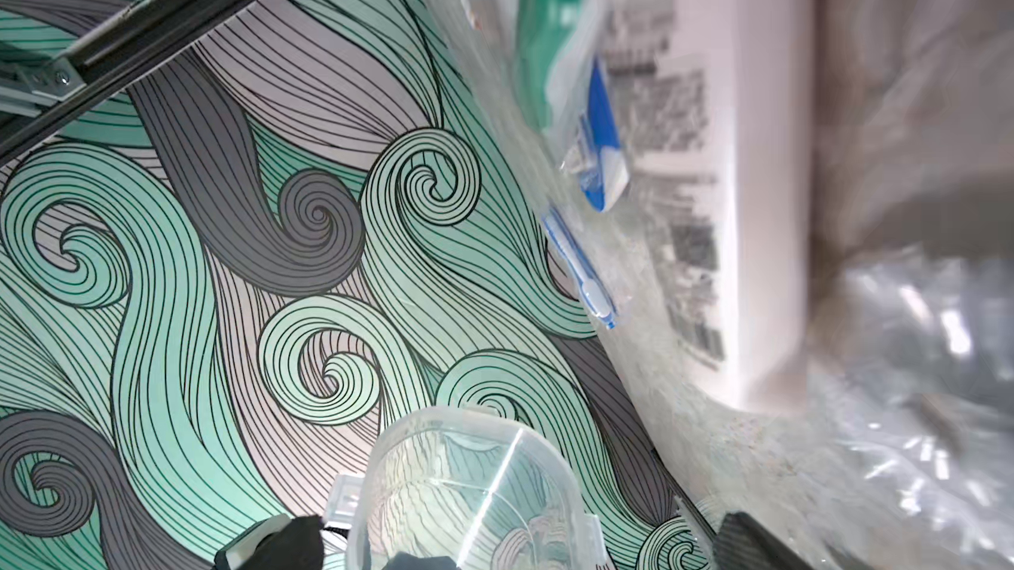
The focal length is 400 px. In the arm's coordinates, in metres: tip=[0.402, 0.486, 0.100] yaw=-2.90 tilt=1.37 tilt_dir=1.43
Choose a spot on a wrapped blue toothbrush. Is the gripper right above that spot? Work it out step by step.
Wrapped blue toothbrush: at (582, 270)
Where the gripper would land: (863, 344)
Error right in the picture ≈ -0.036 m
Error up in the picture ≈ -0.238 m, ignoring height (the point only appears above the landing spot because of the viewpoint)
Picture right, in the arm's axes = (cos(yaw), sin(yaw)) = (cos(-2.90), sin(-2.90)) = (-0.971, -0.239)
Picture up, in the arm's axes = (-sin(yaw), cos(yaw)) = (0.239, -0.971)
Move = error right × picture right + error up × picture up = -0.036 × (-0.971, -0.239) + (-0.238) × (0.239, -0.971) = (-0.022, 0.240) m
Goal = tip + move = (0.402, 0.486) + (-0.022, 0.240) = (0.380, 0.726) m
Length of the move = √((-0.022)² + 0.240²) = 0.241 m
Lined up (within 0.02 m)? 0.241 ≥ 0.02, so no
